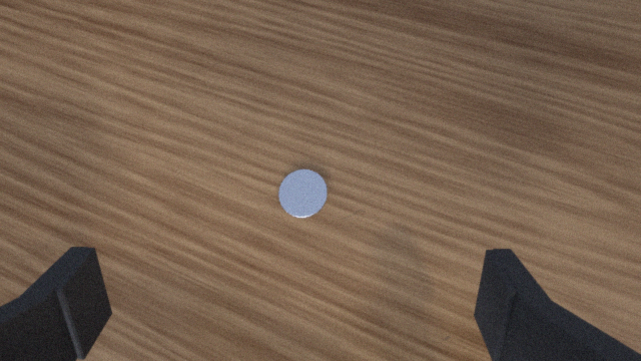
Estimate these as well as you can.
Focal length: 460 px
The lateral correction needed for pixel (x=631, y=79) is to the right.
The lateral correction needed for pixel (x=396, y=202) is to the right.
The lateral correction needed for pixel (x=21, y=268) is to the left.
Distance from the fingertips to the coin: 51 millimeters.
